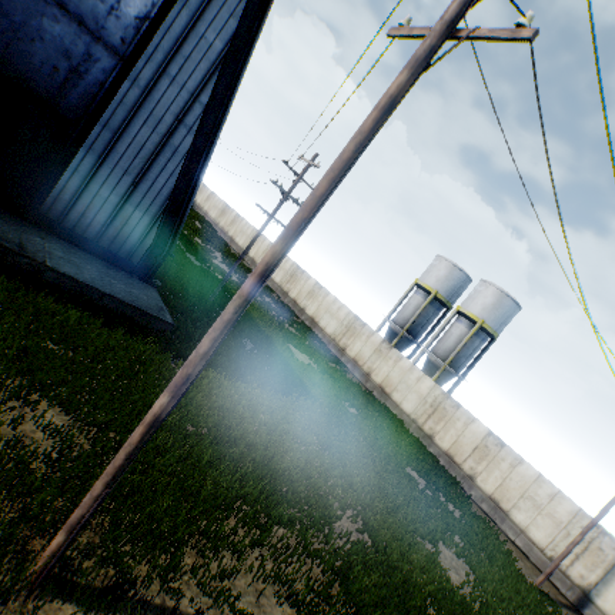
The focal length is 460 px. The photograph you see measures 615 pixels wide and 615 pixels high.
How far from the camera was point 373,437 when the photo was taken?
71.7 feet

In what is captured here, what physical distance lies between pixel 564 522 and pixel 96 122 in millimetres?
26745

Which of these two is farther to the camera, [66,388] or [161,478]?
[66,388]

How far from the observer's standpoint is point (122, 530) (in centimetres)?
703

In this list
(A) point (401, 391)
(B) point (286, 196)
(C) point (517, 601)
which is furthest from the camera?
(A) point (401, 391)

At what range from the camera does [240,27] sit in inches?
643

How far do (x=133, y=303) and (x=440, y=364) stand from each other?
2863 cm

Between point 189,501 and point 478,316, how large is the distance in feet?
107

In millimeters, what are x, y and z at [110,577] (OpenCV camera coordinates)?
(-2923, 4036, 6714)

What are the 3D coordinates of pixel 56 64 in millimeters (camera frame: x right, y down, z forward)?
(-7525, -7243, 14545)

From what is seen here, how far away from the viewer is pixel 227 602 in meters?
7.52

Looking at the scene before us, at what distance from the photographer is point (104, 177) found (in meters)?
16.5

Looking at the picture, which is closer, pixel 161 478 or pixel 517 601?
pixel 161 478

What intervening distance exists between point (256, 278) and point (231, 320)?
22.8 inches

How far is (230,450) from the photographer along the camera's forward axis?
457 inches

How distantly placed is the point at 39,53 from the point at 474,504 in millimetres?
27813

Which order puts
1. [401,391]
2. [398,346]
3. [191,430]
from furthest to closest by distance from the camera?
[398,346]
[401,391]
[191,430]

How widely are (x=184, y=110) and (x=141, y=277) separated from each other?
6.44 metres

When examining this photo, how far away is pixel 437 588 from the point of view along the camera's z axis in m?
12.6

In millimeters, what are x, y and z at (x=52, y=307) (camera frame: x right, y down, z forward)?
(-6775, 48, 12492)

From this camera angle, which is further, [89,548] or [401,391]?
[401,391]

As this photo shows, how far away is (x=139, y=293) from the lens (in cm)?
1677

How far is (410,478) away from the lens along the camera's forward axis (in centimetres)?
2051
